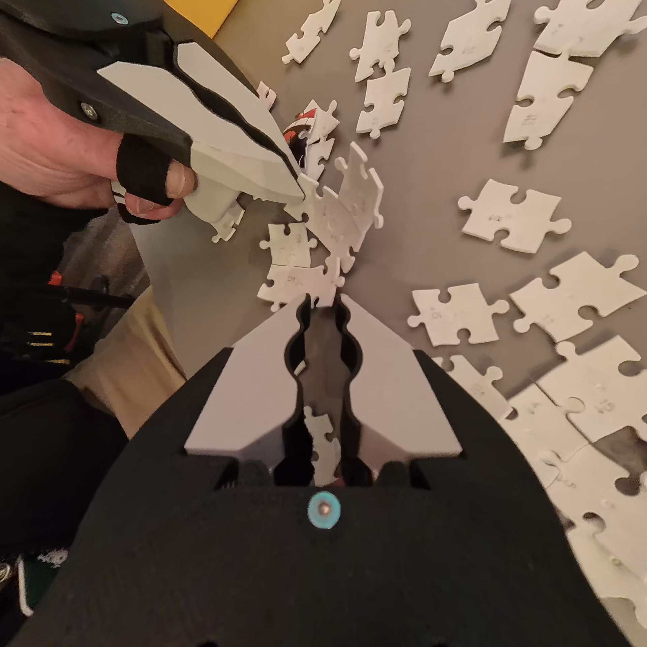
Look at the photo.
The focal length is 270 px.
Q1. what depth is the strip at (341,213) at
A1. The strip at (341,213) sits about 5.5 in away.

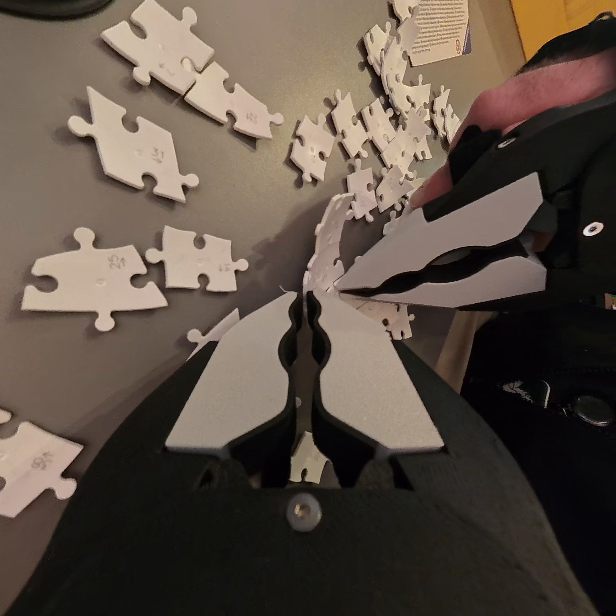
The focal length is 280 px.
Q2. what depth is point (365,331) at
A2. Point (365,331) sits about 3.9 in away.

